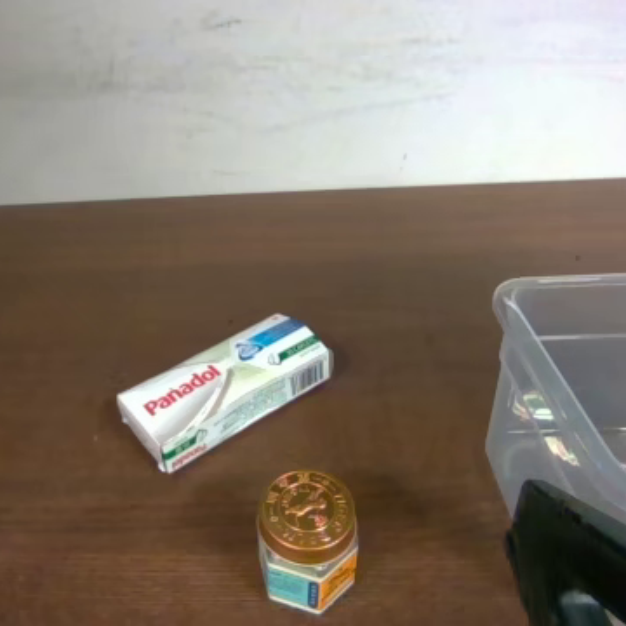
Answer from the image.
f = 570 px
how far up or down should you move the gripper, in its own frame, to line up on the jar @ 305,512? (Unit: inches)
3.8 inches down
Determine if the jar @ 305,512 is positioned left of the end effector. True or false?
false
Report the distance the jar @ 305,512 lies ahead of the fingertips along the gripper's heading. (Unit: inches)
about 3.8 inches
